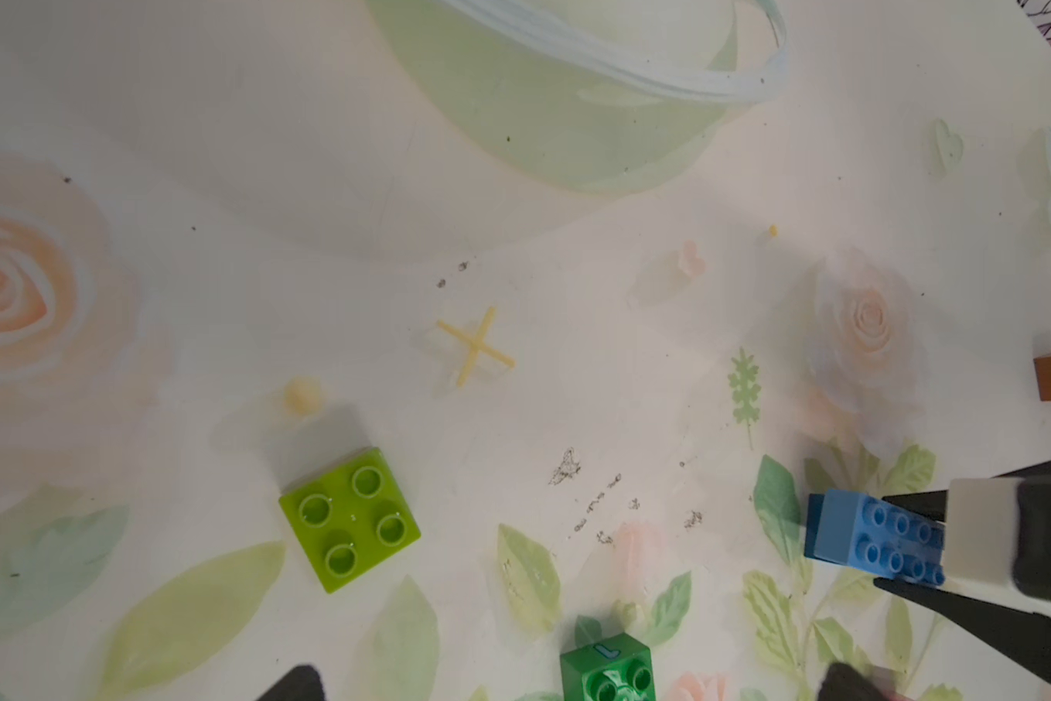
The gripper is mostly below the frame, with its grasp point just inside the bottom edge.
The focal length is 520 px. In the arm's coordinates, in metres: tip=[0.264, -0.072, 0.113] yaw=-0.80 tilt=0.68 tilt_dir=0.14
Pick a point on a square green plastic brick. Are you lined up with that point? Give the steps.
Square green plastic brick: at (347, 511)
Spot straight below the gripper: (449, 565)
Error right in the picture ≈ -0.036 m
Error up in the picture ≈ 0.023 m
Picture right, in the arm's axes = (cos(yaw), sin(yaw)) = (cos(-0.80), sin(-0.80)) = (0.697, -0.717)
Picture up, in the arm's axes = (-sin(yaw), cos(yaw)) = (0.717, 0.697)
Move = error right * picture right + error up * picture up = -0.036 * (0.697, -0.717) + 0.023 * (0.717, 0.697) = (-0.009, 0.042) m
Goal = tip + move = (0.264, -0.072) + (-0.009, 0.042) = (0.255, -0.030) m
Length of the move = sqrt((-0.009)^2 + 0.042^2) = 0.043 m
Lined up (within 0.02 m)? 0.043 >= 0.02, so no
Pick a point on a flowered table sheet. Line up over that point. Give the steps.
Flowered table sheet: at (172, 206)
Spot straight below the gripper: (449, 565)
Error right in the picture ≈ -0.089 m
Error up in the picture ≈ 0.113 m
Picture right, in the arm's axes = (cos(yaw), sin(yaw)) = (cos(-0.80), sin(-0.80)) = (0.697, -0.717)
Picture up, in the arm's axes = (-sin(yaw), cos(yaw)) = (0.717, 0.697)
Move = error right * picture right + error up * picture up = -0.089 * (0.697, -0.717) + 0.113 * (0.717, 0.697) = (0.019, 0.143) m
Goal = tip + move = (0.264, -0.072) + (0.019, 0.143) = (0.283, 0.071) m
Length of the move = sqrt(0.019^2 + 0.143^2) = 0.144 m
Lined up to begin with (within 0.02 m)? 0.144 >= 0.02, so no
